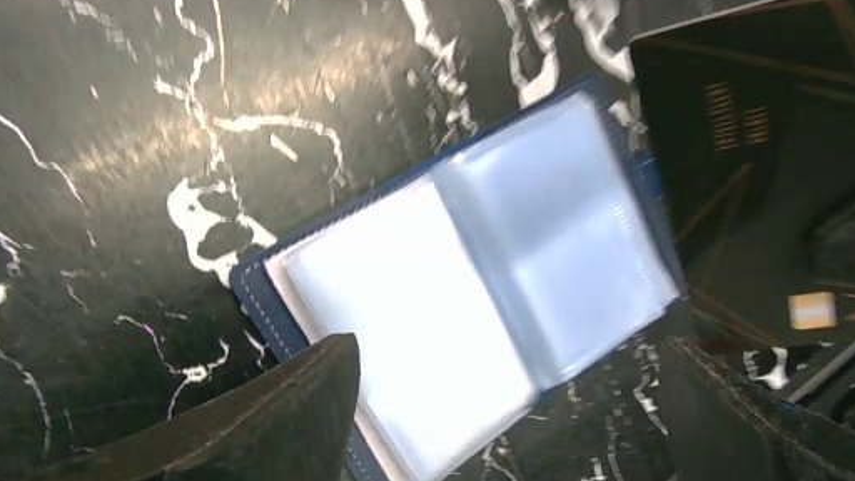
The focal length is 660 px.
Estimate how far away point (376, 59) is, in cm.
22.8
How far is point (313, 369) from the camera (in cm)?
11.9
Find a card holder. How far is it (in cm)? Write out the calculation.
Pixel: (478, 184)
Edges: (407, 172), (548, 387)
Size in pixels = sqrt((548 - 407)**2 + (387 - 172)**2) = 257 px
Real size ~ 9.7 cm
Depth = focal length * real size / size in pixels = 660 * 9.7 / 257 = 24.9 cm
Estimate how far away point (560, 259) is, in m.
0.252
